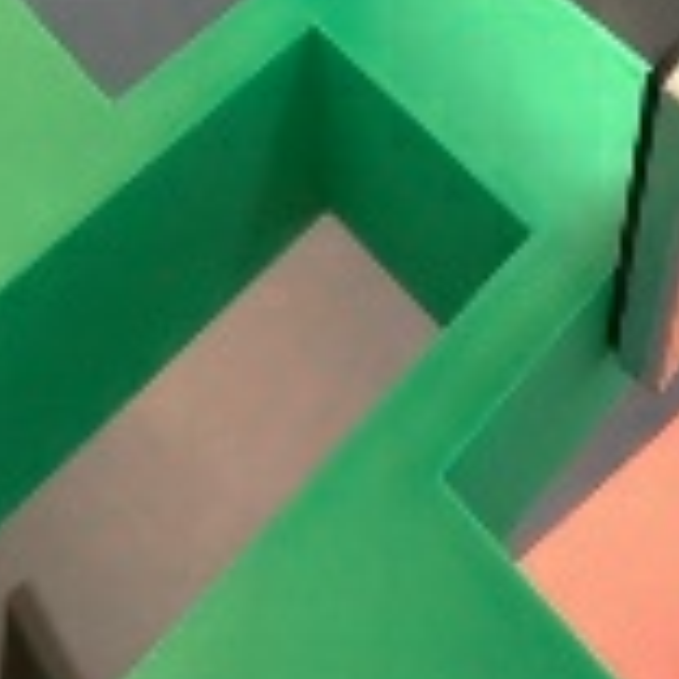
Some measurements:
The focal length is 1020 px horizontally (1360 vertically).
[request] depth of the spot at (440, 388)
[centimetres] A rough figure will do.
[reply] Roughly 12 cm.
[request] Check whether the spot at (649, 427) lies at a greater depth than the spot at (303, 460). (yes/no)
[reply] Yes.
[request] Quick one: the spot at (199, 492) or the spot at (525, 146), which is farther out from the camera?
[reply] The spot at (199, 492) lies farther out.
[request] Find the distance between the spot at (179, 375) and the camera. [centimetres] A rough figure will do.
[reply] The spot at (179, 375) sits about 40 cm away.
